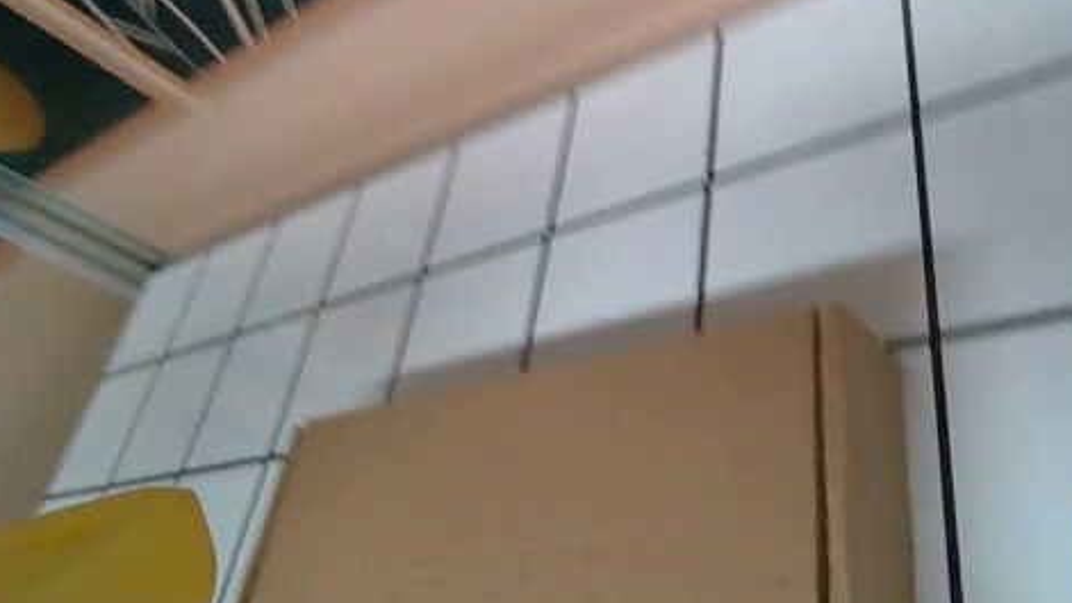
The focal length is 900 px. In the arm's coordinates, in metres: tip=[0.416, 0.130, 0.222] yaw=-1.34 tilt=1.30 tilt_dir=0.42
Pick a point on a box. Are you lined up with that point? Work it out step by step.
Box: pixel (652, 542)
Going straight down, the gripper lands: below the picture
Gap right in the picture ~ -0.101 m
Gap up in the picture ~ 0.077 m
Picture right, in the arm's axes = (cos(yaw), sin(yaw)) = (cos(-1.34), sin(-1.34)) = (0.229, -0.973)
Picture up, in the arm's axes = (-sin(yaw), cos(yaw)) = (0.973, 0.229)
Move = gap right * picture right + gap up * picture up = -0.101 * (0.229, -0.973) + 0.077 * (0.973, 0.229) = (0.052, 0.116) m
New position = tip + move = (0.416, 0.130) + (0.052, 0.116) = (0.468, 0.246) m
Distance to move = sqrt(0.052**2 + 0.116**2) = 0.127 m
Lined up (within 0.02 m)? 0.127 >= 0.02, so no
